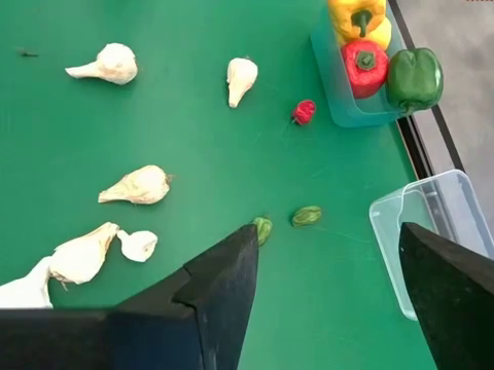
1. Suppose a sheet of paper hides the photo's right half. Would most of the white garlic bulb at 141,188 be hidden?
No.
2. Is 'go right' good advice for getting the gripper to the white garlic bulb at 141,188, judging by the camera view?
No.
